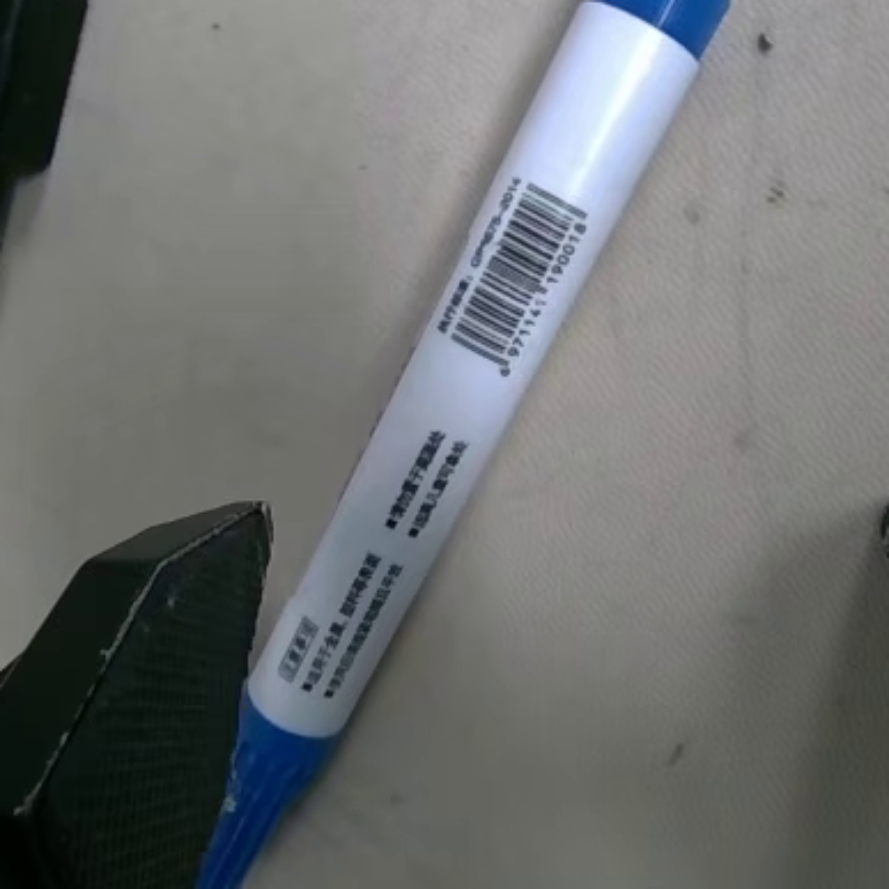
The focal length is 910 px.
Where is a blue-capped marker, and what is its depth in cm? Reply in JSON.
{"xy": [625, 63], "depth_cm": 9.1}
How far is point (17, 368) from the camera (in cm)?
12.9
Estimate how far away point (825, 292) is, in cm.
10.2
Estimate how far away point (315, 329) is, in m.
0.116
